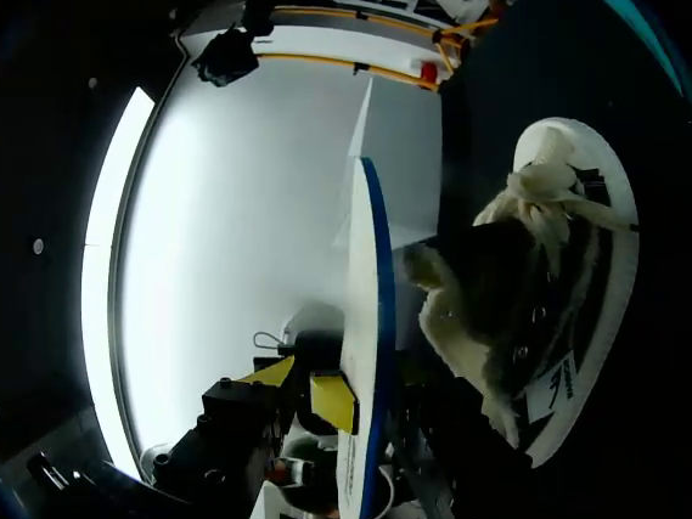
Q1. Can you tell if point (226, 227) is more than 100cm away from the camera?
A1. yes

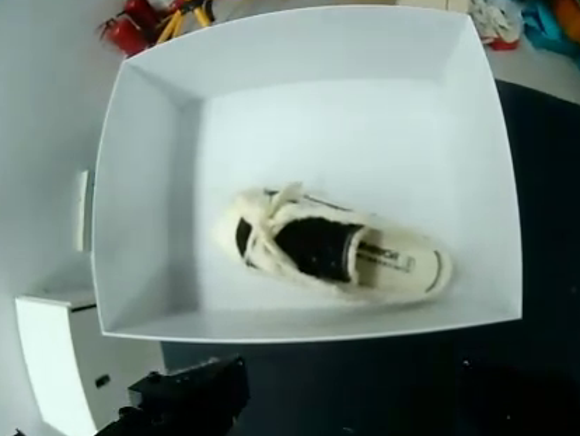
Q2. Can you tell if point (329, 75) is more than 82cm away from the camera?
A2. no

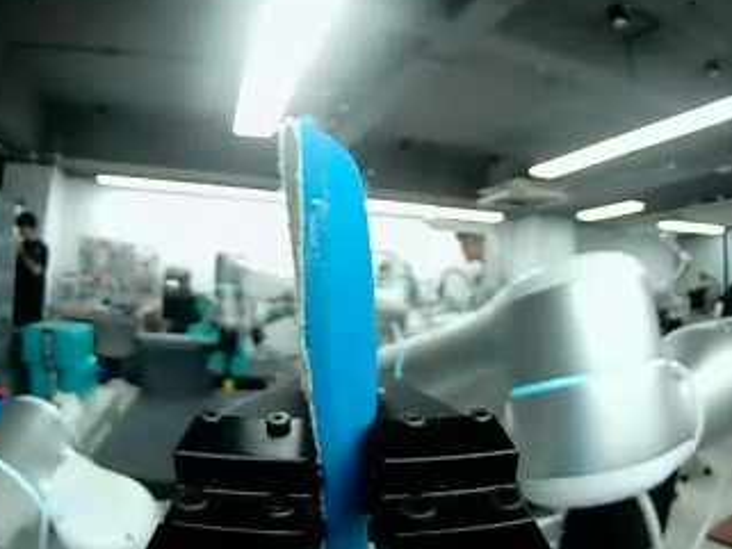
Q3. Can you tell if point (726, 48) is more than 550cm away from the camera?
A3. no

